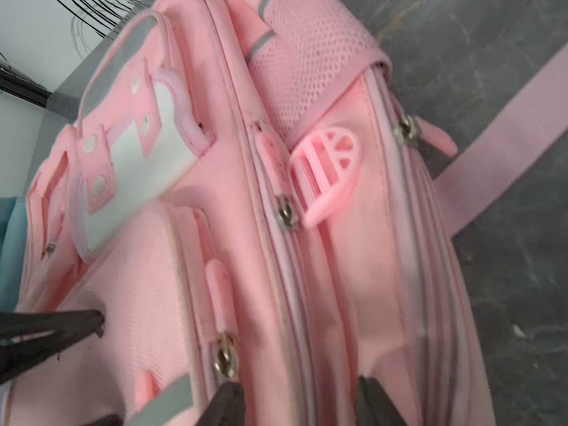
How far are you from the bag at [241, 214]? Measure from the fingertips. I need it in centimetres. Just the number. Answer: 7.0
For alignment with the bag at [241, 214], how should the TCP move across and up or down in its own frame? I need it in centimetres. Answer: 2.2 to the left, 2.3 up
